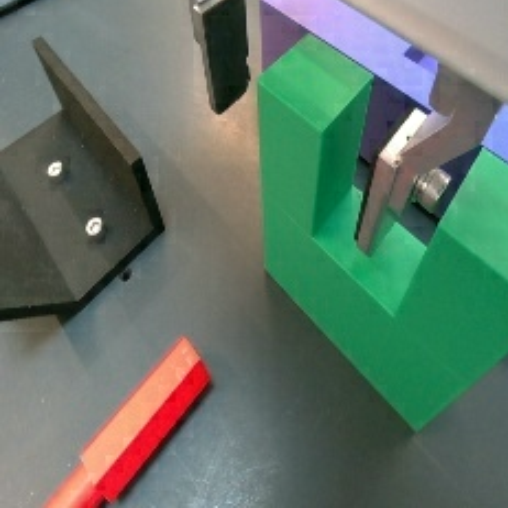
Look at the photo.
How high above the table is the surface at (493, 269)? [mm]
98

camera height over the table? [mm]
174

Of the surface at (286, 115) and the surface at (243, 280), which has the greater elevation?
surface at (286, 115)

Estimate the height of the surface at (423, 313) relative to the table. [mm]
67

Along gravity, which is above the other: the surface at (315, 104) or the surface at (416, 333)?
surface at (315, 104)

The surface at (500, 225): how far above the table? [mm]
99

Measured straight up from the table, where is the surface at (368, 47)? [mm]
53

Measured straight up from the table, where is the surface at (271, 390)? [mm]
0

